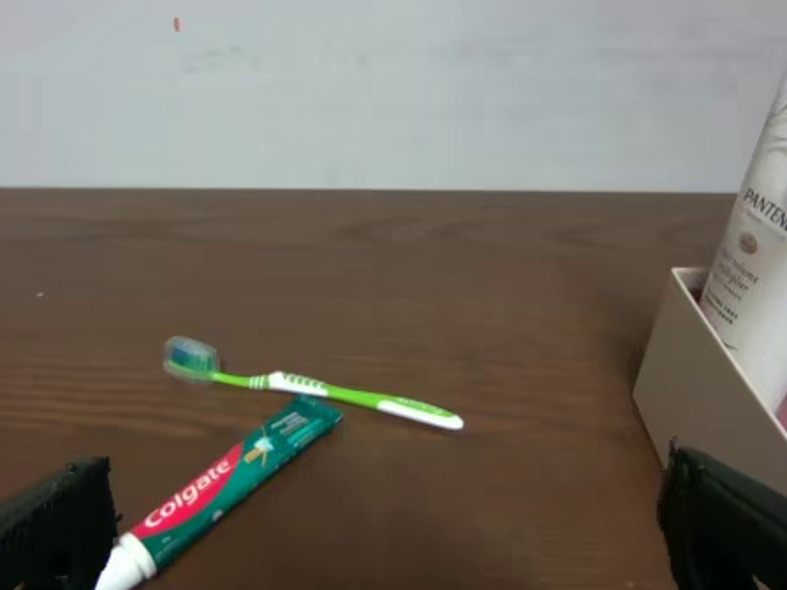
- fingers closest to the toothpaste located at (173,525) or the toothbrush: the toothpaste
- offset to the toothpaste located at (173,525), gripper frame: 3.6 inches left, 5.5 inches down and 4.3 inches forward
